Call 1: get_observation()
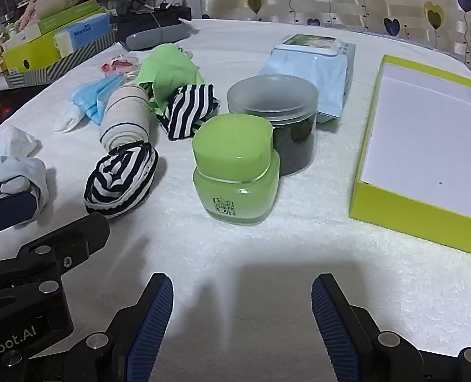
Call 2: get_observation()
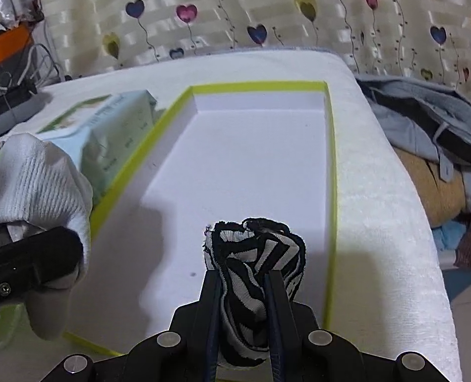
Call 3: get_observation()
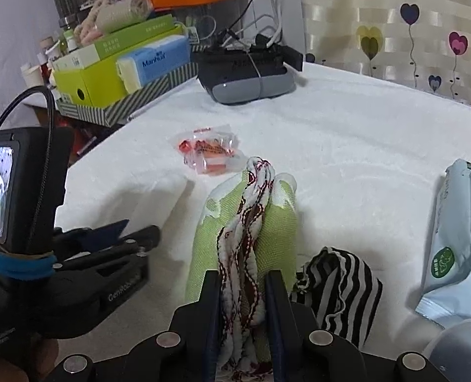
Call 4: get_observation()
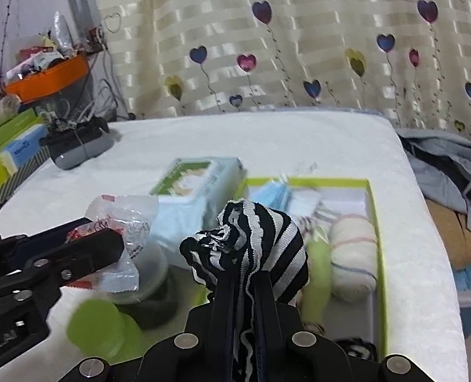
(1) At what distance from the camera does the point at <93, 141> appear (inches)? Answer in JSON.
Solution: {"estimate_in": 23.2}
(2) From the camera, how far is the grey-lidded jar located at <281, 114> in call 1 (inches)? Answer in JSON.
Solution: {"estimate_in": 7.9}
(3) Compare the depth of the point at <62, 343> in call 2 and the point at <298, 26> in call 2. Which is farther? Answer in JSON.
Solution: {"estimate": "point at <298, 26> in call 2"}
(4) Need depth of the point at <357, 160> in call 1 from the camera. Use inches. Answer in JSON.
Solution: {"estimate_in": 9.7}
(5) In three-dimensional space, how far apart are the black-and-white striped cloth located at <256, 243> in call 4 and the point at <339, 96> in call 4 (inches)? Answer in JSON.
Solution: {"estimate_in": 27.8}
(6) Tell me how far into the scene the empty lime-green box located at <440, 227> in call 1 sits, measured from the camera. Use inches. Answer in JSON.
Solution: {"estimate_in": 6.6}
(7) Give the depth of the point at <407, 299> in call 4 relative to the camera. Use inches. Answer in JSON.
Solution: {"estimate_in": 9.2}
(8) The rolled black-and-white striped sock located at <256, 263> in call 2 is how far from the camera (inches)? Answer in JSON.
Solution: {"estimate_in": 4.9}
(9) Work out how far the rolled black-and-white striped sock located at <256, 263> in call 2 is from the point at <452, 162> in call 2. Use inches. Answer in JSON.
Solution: {"estimate_in": 20.5}
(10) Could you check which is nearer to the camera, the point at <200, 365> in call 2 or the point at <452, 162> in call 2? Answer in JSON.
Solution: {"estimate": "point at <200, 365> in call 2"}
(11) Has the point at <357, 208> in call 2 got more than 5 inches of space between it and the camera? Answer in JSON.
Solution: {"estimate": true}
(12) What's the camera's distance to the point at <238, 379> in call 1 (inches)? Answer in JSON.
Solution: {"estimate_in": 5.3}
